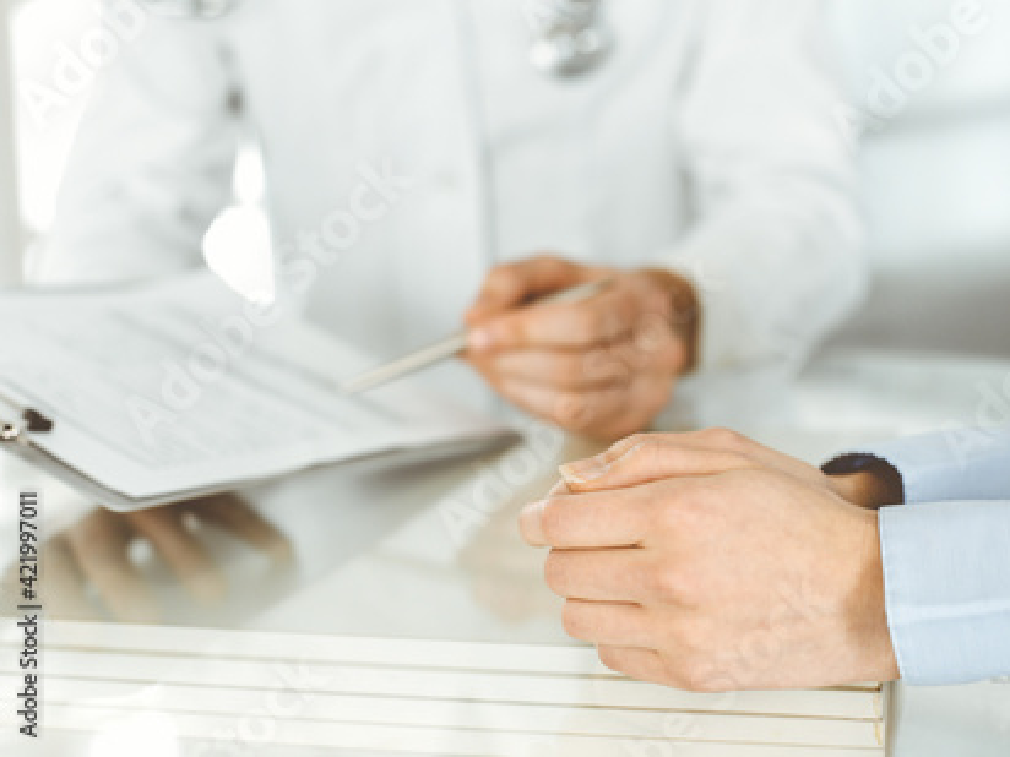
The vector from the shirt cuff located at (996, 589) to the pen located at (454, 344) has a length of 0.30 m.
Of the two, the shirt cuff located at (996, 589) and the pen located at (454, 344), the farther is the pen.
